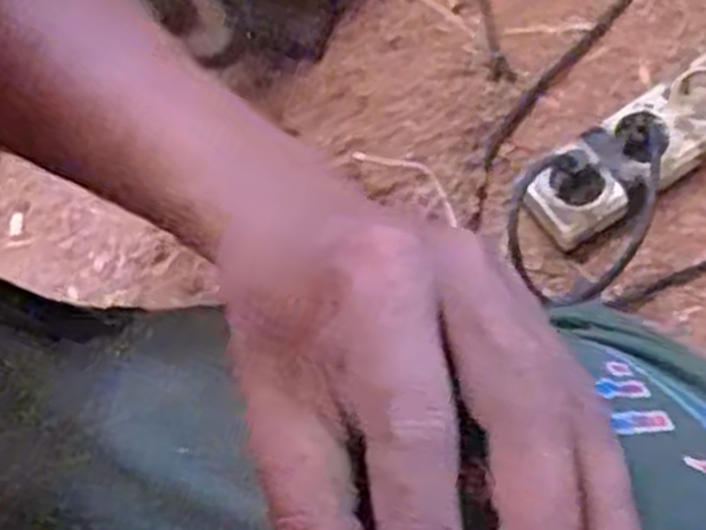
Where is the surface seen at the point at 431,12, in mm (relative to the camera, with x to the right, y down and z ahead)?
(68, -195, 810)

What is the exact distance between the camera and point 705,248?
0.677 meters

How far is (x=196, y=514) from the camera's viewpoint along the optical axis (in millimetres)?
308

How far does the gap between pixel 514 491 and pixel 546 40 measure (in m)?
0.638

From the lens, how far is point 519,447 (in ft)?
0.685

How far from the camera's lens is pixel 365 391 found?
0.214 m

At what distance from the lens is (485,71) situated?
774mm

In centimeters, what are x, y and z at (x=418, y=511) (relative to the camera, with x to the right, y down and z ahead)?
(1.4, 5.1, 20.3)

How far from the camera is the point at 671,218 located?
68.8 cm

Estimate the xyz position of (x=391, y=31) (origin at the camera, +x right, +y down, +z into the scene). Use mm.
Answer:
(36, -179, 808)

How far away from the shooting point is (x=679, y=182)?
69.0cm

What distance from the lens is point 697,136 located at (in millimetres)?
665

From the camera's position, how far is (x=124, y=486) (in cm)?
32.0
